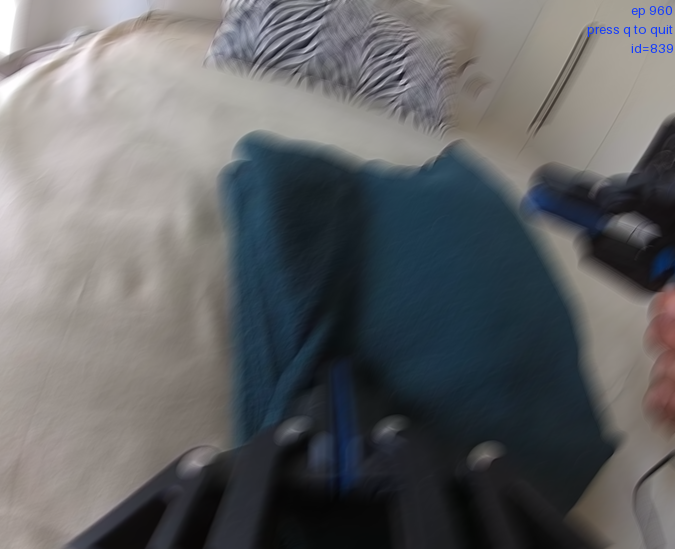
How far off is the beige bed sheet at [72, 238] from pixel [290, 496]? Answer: 149 millimetres
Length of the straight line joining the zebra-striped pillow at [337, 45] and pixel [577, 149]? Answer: 1791 millimetres
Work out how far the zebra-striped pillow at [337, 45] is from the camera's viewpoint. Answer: 544 millimetres
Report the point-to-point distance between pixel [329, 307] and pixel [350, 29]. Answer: 709 millimetres
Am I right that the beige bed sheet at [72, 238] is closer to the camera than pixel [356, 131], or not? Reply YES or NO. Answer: YES
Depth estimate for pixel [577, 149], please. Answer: 1430 millimetres
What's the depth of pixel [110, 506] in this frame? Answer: 56 millimetres
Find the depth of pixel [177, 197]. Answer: 163 millimetres
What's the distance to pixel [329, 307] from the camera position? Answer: 130 millimetres
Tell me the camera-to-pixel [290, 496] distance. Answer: 63 millimetres
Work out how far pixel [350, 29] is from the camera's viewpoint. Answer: 546 millimetres
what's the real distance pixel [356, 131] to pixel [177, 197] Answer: 268 millimetres
